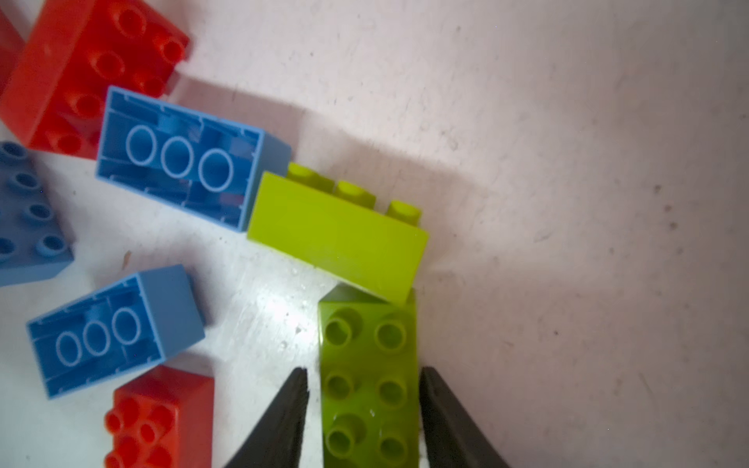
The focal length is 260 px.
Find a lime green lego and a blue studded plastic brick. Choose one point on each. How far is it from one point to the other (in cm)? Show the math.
Lime green lego: pixel (368, 328), depth ~ 7.8 cm
Blue studded plastic brick: pixel (193, 160), depth ~ 9.0 cm
Gap in the image plane ~ 7.8 cm
Depth gap = 9.0 - 7.8 = 1.2 cm
Total distance = sqrt(gap in the image plane**2 + depth gap**2) = sqrt(7.8**2 + 1.2**2) = 7.9 cm
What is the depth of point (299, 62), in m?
0.102
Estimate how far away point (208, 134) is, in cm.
9.8
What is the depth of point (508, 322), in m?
0.090
